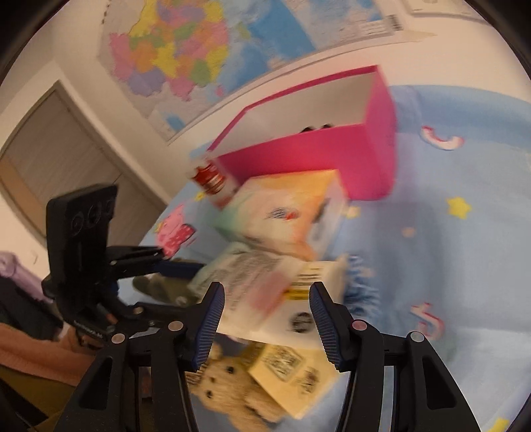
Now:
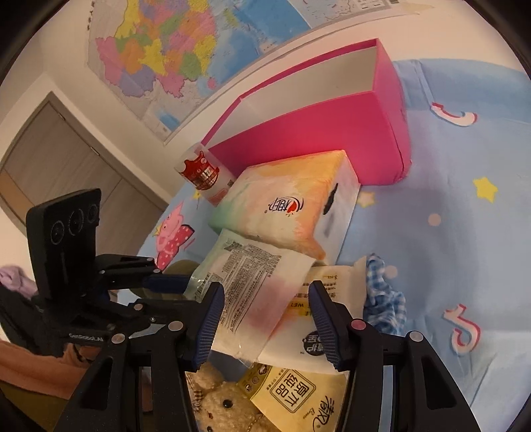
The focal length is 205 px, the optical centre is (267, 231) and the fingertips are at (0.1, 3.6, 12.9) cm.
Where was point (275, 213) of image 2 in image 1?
[274, 220]
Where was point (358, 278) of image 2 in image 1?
[340, 272]
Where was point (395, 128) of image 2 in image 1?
[380, 154]
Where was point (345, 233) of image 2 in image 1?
[331, 238]
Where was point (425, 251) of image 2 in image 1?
[398, 257]
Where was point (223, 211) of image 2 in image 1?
[227, 215]
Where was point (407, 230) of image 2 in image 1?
[384, 239]
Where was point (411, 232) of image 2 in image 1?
[388, 241]
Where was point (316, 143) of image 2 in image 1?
[313, 161]
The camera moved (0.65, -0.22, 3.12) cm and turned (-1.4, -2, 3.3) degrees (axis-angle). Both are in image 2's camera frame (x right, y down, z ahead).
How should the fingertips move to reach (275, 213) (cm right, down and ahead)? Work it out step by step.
Match in image 1: (274, 220)
Lens distortion: small
Corrected for the turn = (274, 220) rotated by (1.4, 2, -3.3) degrees = (280, 214)
Parallax in x = 280 − 275 = 5 px, too small to triangulate
Estimated depth ≈ 14.3 cm
Right of the camera = (x − centre x) × depth ÷ focal length = (275 − 267) × 14.3 ÷ 205 = 0.6 cm
Down from the camera = (y − centre y) × depth ÷ focal length = (213 − 231) × 14.3 ÷ 205 = -1.3 cm
Offset = (right, down, depth) − fingertips = (0.6, -1.3, 14.3) − (0.1, 3.6, 12.9) = (0.5, -4.9, 1.4) cm
Between the fingers? no
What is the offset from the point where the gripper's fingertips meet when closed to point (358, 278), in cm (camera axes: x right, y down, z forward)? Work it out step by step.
Match in image 1: (340, 272)
Lens distortion: too large to triangulate
Estimated depth ≈ 10.9 cm
Right of the camera ≈ 5.4 cm
Down from the camera ≈ 2.7 cm
Offset = (right, down, depth) − fingertips = (5.4, 2.7, 10.9) − (0.1, 3.6, 12.9) = (5.3, -0.9, -2.0) cm
Between the fingers? no
